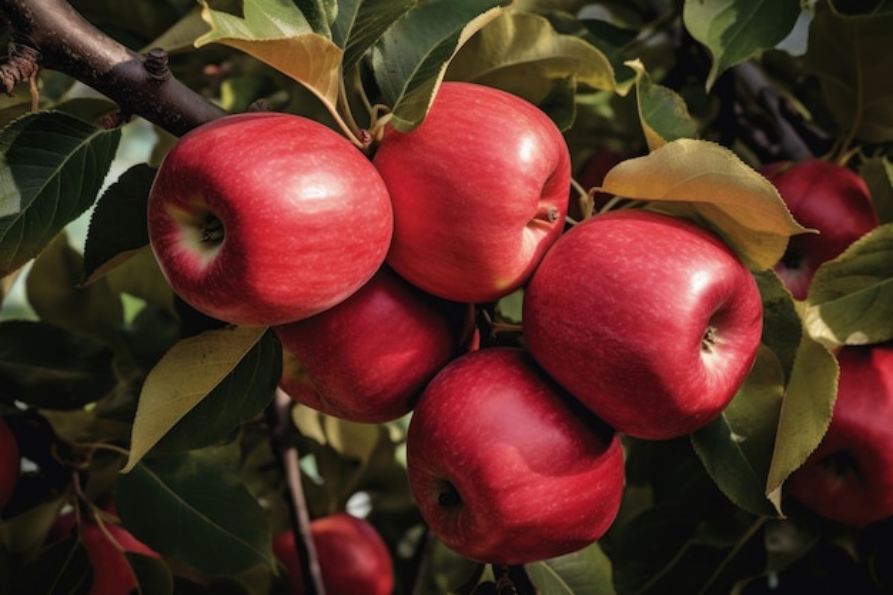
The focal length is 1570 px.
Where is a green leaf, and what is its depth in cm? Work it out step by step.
Pixel: (711, 196)
Edges: (625, 160), (803, 231)
Size in pixels = √((803 − 625)² + (231 − 160)²) = 192 px
True size ≈ 6.5 cm
Depth = focal length × true size ÷ size in pixels = 1570 × 6.5 ÷ 192 = 53.2 cm
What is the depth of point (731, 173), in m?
0.520
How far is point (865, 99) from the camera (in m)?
0.674
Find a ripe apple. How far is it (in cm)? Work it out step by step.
Pixel: (268, 219)
Edges: (149, 216), (391, 219)
Size in pixels = √((391 − 149)² + (219 − 216)²) = 242 px
True size ≈ 7.6 cm
Depth = focal length × true size ÷ size in pixels = 1570 × 7.6 ÷ 242 = 49.3 cm
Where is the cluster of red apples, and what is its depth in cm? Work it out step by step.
Pixel: (422, 298)
Edges: (166, 161), (708, 418)
Size in pixels = √((708 − 166)² + (418 − 161)²) = 600 px
True size ≈ 19.8 cm
Depth = focal length × true size ÷ size in pixels = 1570 × 19.8 ÷ 600 = 51.8 cm
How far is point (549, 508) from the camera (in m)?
0.520
